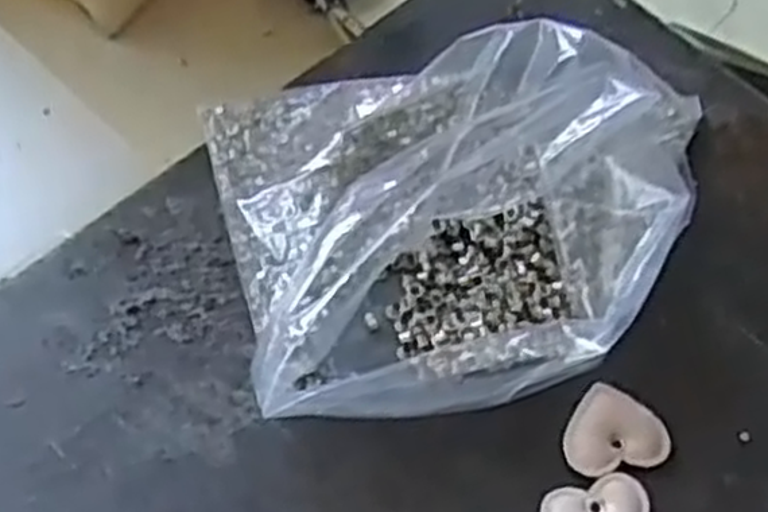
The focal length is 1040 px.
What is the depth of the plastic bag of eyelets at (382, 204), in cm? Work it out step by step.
Edges: (219, 204), (693, 204)
Real span ≈ 15.9 cm
Span in the image = 693 - 219 = 474 px
Depth = focal length × real span / span in the image = 1040 × 15.9 / 474 = 34.9 cm
